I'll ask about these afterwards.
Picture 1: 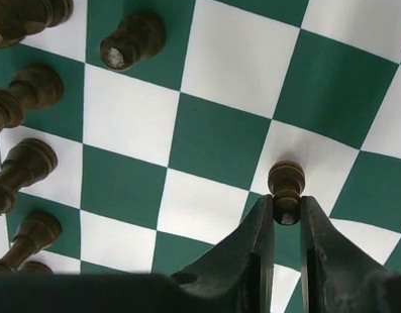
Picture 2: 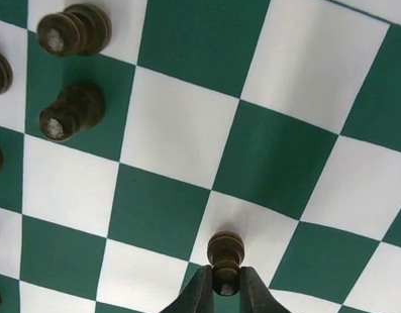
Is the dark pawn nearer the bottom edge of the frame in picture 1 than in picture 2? No.
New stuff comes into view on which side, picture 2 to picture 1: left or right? Left.
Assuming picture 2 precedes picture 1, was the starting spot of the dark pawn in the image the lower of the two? Yes.
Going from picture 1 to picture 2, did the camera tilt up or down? Up.
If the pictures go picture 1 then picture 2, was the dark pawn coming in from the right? Yes.
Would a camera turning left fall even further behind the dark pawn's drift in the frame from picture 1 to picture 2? No.
